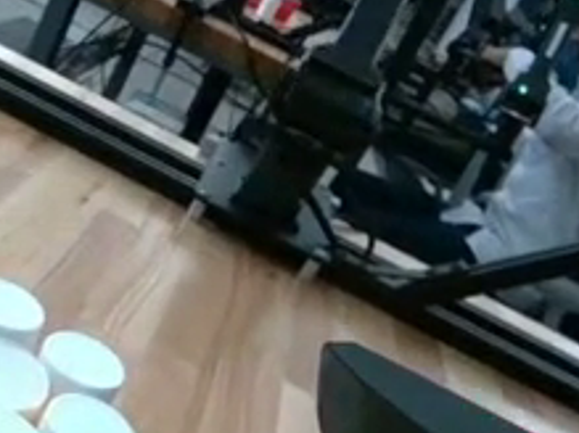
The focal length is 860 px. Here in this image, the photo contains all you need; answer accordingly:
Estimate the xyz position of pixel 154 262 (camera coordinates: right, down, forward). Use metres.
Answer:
(-0.098, 0.033, 0.617)

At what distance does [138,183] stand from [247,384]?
26.5 centimetres

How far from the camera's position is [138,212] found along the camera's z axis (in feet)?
2.235

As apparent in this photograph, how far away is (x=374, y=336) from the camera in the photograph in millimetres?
710

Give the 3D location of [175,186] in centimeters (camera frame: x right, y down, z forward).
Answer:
(-10.0, -2.7, 75.1)

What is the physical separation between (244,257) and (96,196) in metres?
0.133

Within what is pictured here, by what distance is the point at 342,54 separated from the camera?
2.384 ft

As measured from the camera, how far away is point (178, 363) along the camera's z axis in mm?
512

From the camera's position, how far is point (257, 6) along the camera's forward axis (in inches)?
73.42

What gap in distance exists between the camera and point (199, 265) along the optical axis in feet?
2.145

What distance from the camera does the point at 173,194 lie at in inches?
29.56

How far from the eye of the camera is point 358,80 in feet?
2.371

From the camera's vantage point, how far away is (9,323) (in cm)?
32.7

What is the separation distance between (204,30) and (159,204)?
102.0 centimetres

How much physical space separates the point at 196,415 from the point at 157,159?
365mm

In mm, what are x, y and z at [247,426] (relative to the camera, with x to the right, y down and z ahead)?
(-25, 120, 493)

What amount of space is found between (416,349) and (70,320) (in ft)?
1.107
